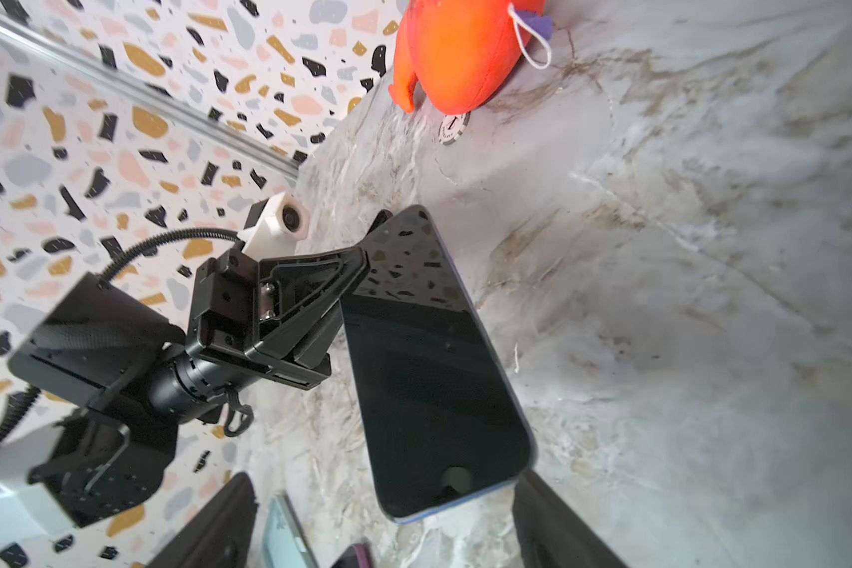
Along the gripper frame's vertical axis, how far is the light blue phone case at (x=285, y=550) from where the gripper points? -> Down by 33.8 centimeters.
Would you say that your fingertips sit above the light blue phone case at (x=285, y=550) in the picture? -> Yes.
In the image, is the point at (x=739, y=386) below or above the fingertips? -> Above.
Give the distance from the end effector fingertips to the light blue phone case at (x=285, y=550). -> 39.4 centimeters.
